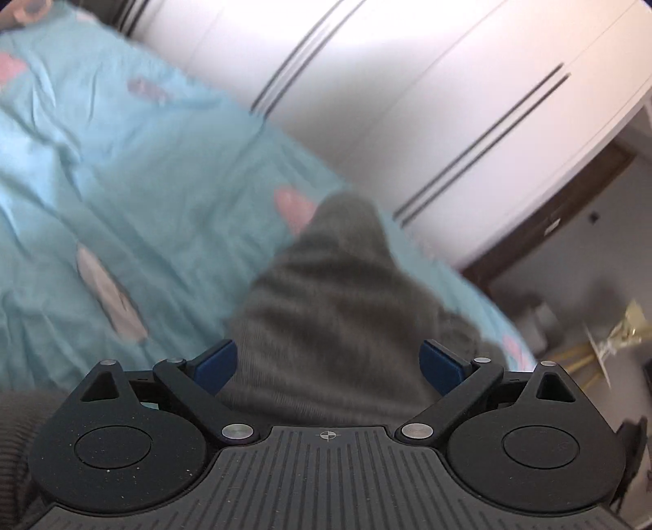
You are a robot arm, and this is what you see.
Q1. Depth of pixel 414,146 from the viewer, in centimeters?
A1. approximately 121.0 cm

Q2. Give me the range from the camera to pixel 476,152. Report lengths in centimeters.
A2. approximately 119.5 cm

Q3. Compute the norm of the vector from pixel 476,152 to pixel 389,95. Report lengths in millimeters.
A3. approximately 471 mm

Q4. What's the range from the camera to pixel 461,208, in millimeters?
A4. approximately 1389 mm

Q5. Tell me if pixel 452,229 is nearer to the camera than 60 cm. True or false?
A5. false

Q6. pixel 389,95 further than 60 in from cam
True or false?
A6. false

